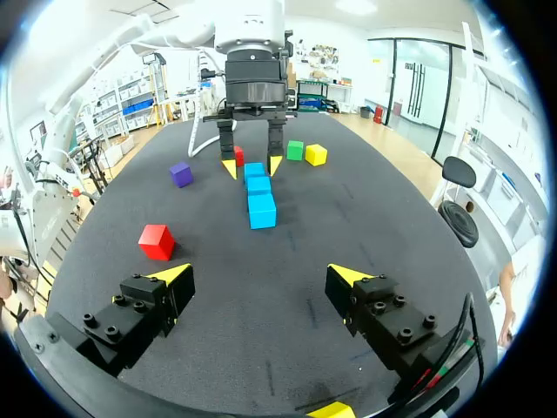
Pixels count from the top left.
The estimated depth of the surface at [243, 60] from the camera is 7 inches.
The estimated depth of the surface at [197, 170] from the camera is 13 inches.
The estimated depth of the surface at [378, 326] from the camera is 2 inches.
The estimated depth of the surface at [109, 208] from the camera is 10 inches.
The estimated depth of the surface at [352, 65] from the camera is 128 inches.
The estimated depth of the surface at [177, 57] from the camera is 105 inches.
